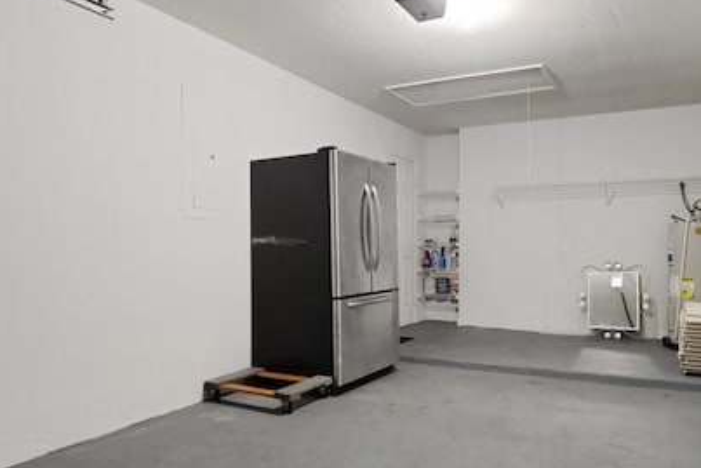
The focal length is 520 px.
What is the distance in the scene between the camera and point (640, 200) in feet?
19.8

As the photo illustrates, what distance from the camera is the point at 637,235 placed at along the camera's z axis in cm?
603

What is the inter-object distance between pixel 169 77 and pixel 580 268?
5.03 meters

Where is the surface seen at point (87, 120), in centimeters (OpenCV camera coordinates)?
(-157, -67, 349)

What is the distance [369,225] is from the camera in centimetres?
448

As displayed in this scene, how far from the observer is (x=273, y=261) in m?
4.52

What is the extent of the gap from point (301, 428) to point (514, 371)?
2.15 m

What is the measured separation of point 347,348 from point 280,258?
0.95m

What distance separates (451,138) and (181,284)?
4.96m

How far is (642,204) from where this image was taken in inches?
238

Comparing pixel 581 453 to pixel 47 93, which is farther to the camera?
pixel 47 93

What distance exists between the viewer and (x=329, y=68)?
5.11 metres

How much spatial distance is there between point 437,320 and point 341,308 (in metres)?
3.77

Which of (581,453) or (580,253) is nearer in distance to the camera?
(581,453)

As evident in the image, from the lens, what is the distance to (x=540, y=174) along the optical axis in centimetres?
666

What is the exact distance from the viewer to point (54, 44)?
11.0 ft

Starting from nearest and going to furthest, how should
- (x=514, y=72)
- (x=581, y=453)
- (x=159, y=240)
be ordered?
(x=581, y=453) < (x=159, y=240) < (x=514, y=72)

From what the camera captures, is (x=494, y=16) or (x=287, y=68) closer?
(x=494, y=16)

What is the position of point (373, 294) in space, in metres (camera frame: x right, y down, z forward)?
(0.21, 0.54, 4.49)

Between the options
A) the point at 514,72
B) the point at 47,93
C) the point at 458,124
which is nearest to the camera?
the point at 47,93

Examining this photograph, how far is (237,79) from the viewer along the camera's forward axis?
469 cm

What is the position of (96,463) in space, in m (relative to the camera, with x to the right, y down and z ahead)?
(-1.38, 1.27, 2.93)

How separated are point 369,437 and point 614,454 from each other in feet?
4.70
